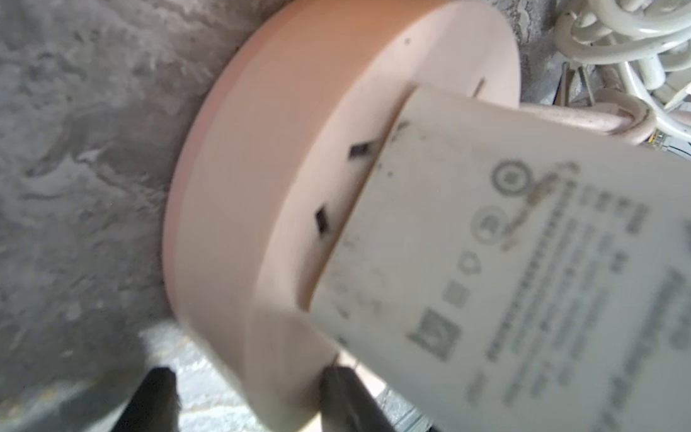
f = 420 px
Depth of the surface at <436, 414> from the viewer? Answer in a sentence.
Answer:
By my estimate, the surface at <436, 414> is 8 centimeters from the camera.
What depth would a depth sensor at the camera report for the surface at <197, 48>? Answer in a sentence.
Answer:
In camera coordinates, the surface at <197, 48> has a depth of 7 centimeters.
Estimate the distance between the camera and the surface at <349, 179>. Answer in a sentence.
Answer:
Relative to the camera, the surface at <349, 179> sits at a depth of 8 centimeters.
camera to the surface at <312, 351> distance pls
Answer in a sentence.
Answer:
Measured from the camera, the surface at <312, 351> is 9 centimeters away.
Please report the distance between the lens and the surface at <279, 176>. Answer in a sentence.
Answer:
Looking through the camera, the surface at <279, 176> is about 7 centimeters away.
